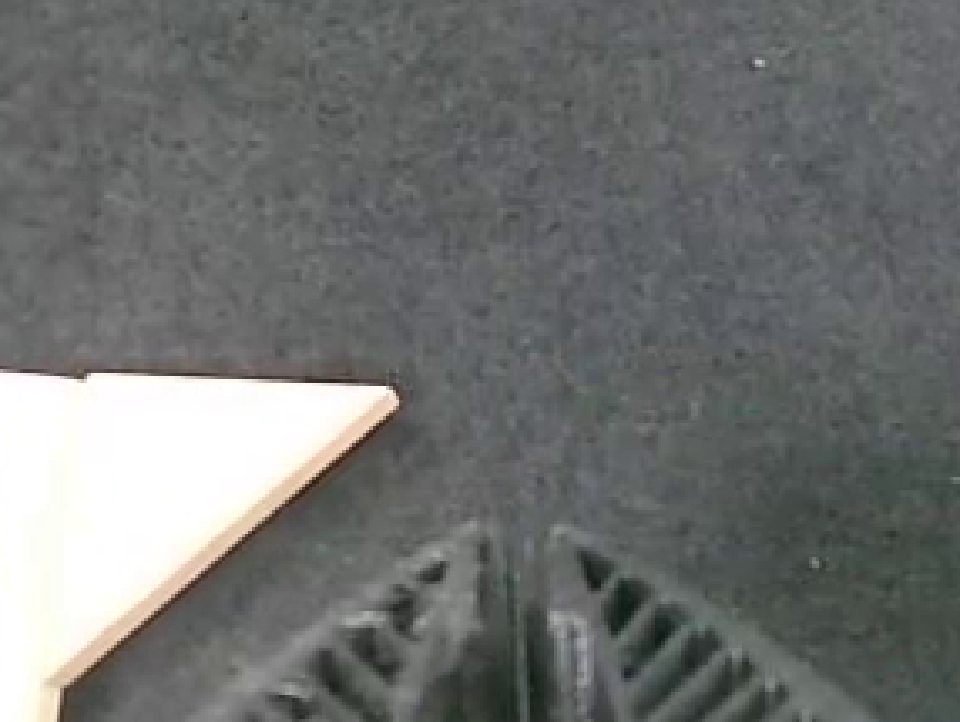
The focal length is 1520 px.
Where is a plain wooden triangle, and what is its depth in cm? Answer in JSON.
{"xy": [206, 471], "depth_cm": 17.4}
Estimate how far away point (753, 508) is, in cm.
18.4
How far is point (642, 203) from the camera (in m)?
0.195
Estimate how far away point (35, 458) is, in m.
0.173
